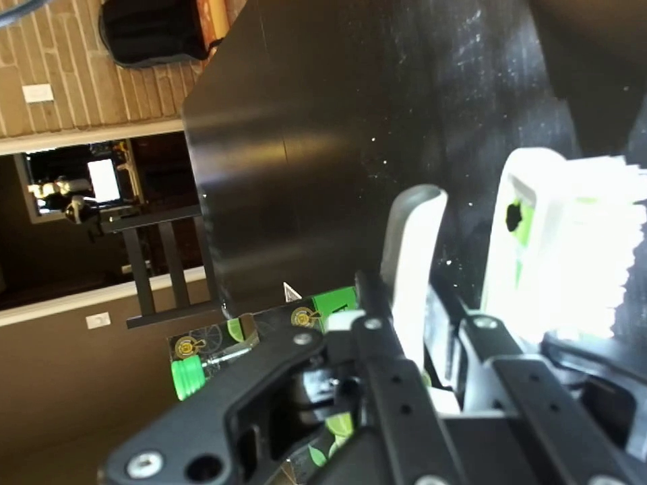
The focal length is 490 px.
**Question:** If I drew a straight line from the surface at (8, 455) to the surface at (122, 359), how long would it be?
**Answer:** approx. 0.71 m

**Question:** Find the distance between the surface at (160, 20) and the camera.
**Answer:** approx. 2.44 m

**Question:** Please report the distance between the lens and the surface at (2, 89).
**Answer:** approx. 2.37 m

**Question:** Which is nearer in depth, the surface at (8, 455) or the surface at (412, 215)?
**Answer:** the surface at (412, 215)

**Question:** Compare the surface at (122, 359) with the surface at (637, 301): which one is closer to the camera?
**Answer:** the surface at (637, 301)

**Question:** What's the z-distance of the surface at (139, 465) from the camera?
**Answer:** approx. 0.08 m

